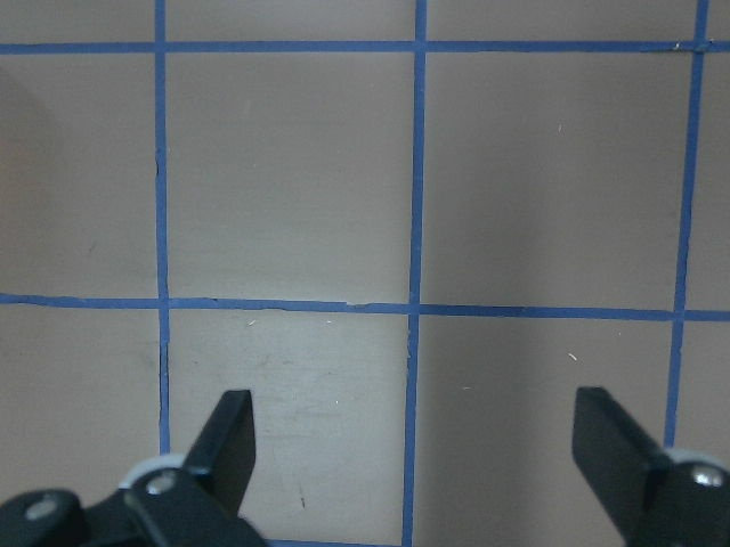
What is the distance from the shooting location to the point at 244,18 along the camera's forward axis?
486mm

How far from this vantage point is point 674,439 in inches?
19.31

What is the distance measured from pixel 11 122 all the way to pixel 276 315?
31.3 centimetres

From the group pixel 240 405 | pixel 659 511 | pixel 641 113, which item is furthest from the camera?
pixel 641 113

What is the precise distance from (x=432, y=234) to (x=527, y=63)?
173mm

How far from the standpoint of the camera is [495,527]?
50.6 cm

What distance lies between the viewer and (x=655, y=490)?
0.10 m

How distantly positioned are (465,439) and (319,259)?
0.717ft

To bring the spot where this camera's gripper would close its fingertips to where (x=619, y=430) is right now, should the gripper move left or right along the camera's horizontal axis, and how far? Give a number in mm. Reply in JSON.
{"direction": "right", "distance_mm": 43}

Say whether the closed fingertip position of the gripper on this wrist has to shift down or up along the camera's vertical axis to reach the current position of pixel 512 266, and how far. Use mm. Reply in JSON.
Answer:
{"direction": "up", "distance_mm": 44}

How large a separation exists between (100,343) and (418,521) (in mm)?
352

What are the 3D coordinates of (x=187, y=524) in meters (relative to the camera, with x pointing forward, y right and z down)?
(0.084, -0.029, 0.040)

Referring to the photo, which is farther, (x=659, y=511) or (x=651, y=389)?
(x=651, y=389)

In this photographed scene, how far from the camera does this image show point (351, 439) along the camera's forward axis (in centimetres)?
51.0

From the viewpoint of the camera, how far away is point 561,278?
1.596 feet

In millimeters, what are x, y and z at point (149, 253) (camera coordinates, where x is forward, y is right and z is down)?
(508, -214, -18)

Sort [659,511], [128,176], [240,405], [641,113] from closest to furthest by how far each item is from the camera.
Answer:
[659,511] < [240,405] < [641,113] < [128,176]

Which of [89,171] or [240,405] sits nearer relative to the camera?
[240,405]

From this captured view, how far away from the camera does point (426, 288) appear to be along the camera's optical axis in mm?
495

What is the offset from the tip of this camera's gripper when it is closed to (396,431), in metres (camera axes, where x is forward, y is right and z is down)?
(0.347, 0.009, 0.113)

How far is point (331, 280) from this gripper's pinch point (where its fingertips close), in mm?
346

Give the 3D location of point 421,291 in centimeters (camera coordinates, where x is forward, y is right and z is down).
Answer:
(49.5, 4.4, 1.8)

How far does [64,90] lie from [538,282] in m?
0.48

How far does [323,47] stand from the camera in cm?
48.4

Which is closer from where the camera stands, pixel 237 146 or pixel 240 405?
pixel 240 405

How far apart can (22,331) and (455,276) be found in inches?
16.73

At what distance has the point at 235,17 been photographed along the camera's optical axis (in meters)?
0.49
